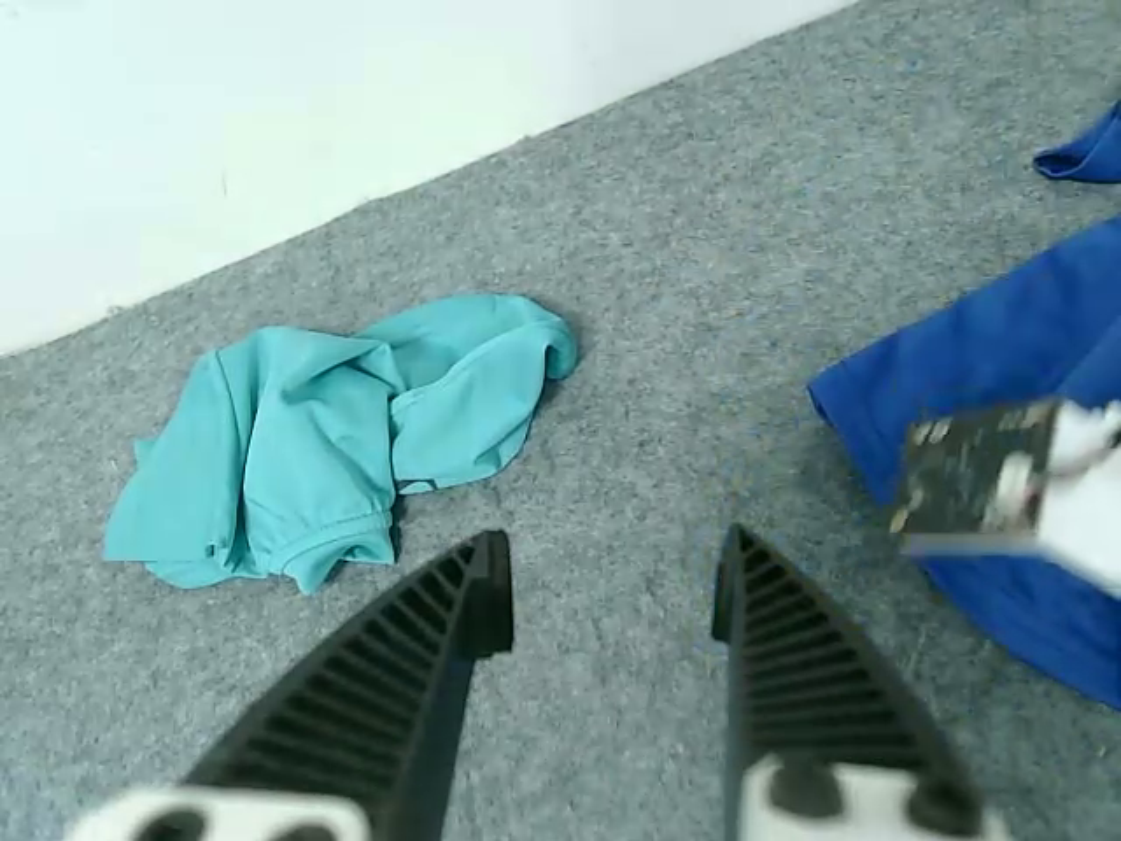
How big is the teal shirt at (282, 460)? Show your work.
True span ≈ 21.7 cm
Edge pixels: (124, 486), (531, 420)
Apparent span = √((531 - 124)² + (486 - 420)²) = 412 px
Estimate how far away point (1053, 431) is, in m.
0.172
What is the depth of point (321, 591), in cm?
38.4
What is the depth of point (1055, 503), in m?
0.167
